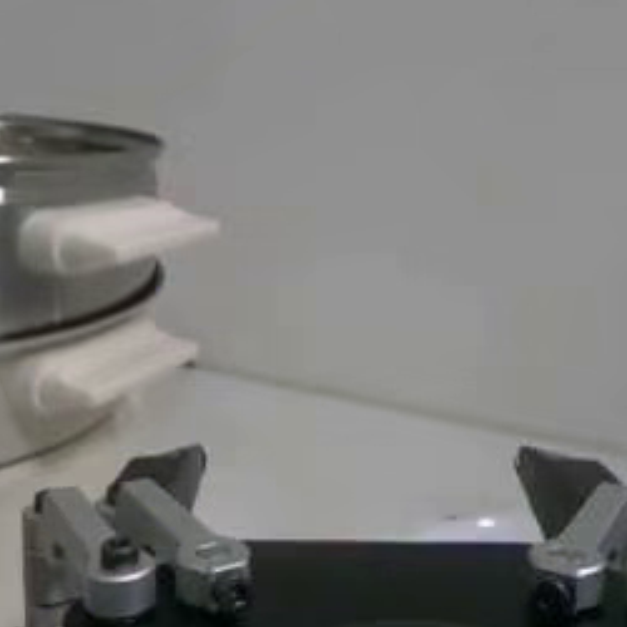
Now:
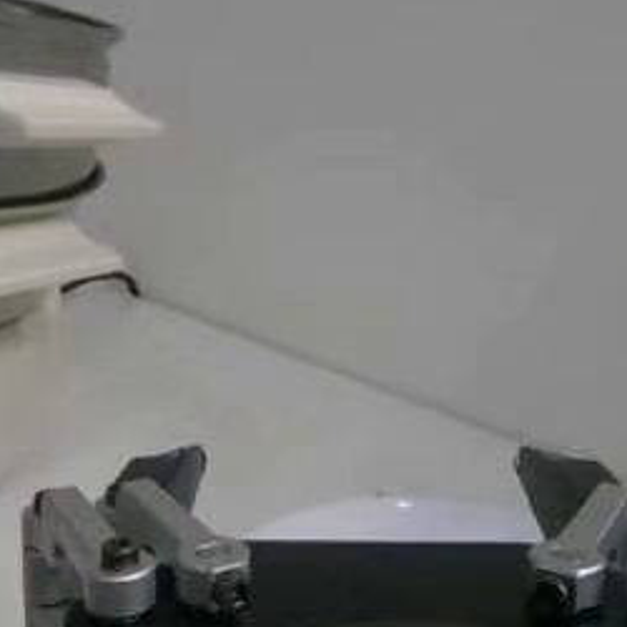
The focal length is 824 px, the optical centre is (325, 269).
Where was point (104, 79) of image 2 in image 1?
[157, 189]
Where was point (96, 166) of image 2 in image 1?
[156, 265]
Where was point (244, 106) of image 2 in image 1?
[264, 166]
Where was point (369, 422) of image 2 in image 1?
[435, 443]
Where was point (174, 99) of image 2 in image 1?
[197, 170]
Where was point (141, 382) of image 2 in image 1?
[217, 443]
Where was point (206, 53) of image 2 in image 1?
[220, 124]
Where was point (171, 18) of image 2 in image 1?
[182, 97]
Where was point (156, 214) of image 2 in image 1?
[198, 280]
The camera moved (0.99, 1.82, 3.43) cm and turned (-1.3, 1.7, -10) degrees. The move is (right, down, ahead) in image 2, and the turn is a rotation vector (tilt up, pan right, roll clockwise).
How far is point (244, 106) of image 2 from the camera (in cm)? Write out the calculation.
In image 1: (264, 166)
Lens distortion: small
With the camera's turn undone = (264, 166) rotated by (1.3, -1.7, 10) degrees = (260, 136)
Parallax in y = 136 - 106 = 30 px
Pixels from centre = 136 - 269 = -133 px
Depth = (focal length · move down - pixels from centre · move ahead) / parallax = (824 · 1.82 - (-133) · 3.43) / 30 = (1499.68 - (-456.19)) / 30 = 1955.87 / 30 = 65.2 cm
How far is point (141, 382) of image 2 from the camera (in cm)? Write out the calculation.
In image 1: (217, 443)
Lens distortion: small
With the camera's turn undone = (217, 443) rotated by (1.3, -1.7, 10) degrees = (166, 401)
Parallax in x = 166 - 141 = 25 px
Pixels from centre = 166 - 325 = -159 px
Depth = (focal length · move right - pixels from centre · move ahead) / parallax = (824 · 0.99 - (-159) · 3.43) / 25 = (815.76 - (-545.37)) / 25 = 1361.13 / 25 = 54.4 cm
